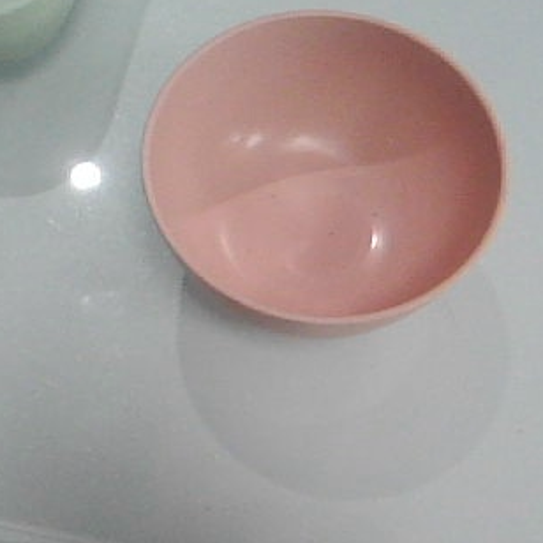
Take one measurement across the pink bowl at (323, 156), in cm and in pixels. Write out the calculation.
Actual span ≈ 13.3 cm
Opposite edges: (145, 168), (501, 168)
Span in the image = 501 - 145 = 356 px
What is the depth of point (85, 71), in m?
0.410
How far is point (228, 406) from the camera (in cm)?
35.5
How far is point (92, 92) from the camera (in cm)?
40.6
